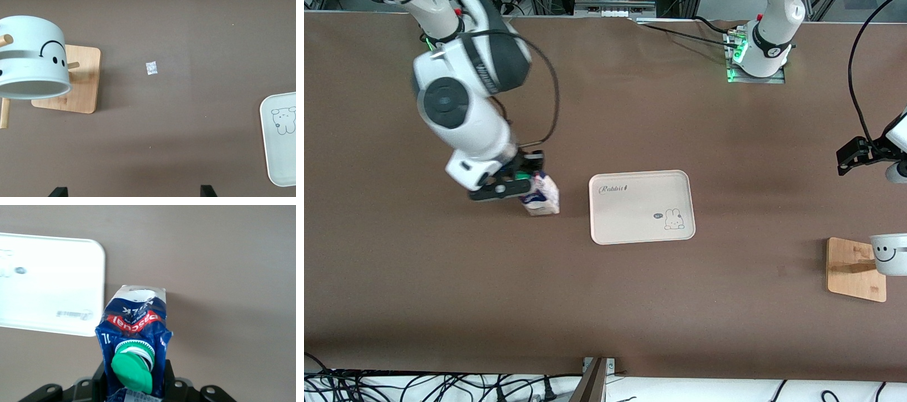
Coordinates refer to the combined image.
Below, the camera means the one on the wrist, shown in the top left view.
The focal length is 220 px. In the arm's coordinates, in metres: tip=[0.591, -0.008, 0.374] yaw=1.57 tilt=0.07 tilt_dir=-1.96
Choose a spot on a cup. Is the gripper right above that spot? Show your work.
Cup: pixel (29, 57)
Going straight down, the gripper lands at: (156, 122)
Offset right in the image: about -0.136 m
Offset up in the image: about 0.116 m
Image right, in the arm's axes = (cos(yaw), sin(yaw)) = (cos(1.57), sin(1.57)) = (0.001, 1.000)
Image up, in the arm's axes = (-sin(yaw), cos(yaw)) = (-1.000, 0.001)
Move = offset right * image right + offset up * image up = -0.136 * (0.001, 1.000) + 0.116 * (-1.000, 0.001) = (-0.116, -0.136) m
Target = tip + move = (0.591, -0.008) + (-0.116, -0.136) = (0.475, -0.144) m
Length of the move = sqrt((-0.116)^2 + (-0.136)^2) = 0.179 m
Lined up (within 0.02 m)? 0.179 >= 0.02, so no
